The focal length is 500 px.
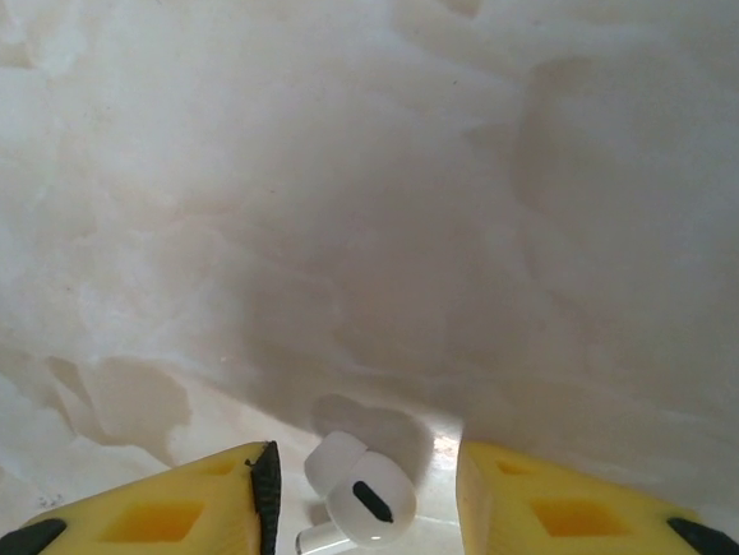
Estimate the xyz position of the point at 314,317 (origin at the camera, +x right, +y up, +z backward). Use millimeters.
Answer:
(-10, -7, -94)

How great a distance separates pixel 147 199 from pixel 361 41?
2.04 inches

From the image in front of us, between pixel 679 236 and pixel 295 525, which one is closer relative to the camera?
pixel 679 236

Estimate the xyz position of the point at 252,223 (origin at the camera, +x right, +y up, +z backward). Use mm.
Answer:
(-22, 10, -93)

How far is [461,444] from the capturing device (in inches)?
3.50

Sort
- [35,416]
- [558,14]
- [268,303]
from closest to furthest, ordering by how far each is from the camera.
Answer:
[558,14], [268,303], [35,416]

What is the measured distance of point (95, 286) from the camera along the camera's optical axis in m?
0.108

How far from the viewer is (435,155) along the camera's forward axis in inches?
3.15

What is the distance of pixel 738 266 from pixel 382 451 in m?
0.067

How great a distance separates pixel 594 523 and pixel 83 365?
10.9cm

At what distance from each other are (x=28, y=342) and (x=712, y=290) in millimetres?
141

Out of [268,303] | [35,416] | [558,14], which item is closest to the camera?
[558,14]

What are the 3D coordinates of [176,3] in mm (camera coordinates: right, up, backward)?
(-33, 48, -86)

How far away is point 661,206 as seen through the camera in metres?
0.073

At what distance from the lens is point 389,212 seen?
0.085 meters

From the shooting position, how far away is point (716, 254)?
0.072m

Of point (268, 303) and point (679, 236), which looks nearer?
point (679, 236)

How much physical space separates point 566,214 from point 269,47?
0.055 m

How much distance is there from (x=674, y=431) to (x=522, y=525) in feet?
0.118

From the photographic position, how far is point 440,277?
0.085 metres

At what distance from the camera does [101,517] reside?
64 mm

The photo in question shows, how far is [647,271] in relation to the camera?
0.248 ft

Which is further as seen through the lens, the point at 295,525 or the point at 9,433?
the point at 9,433
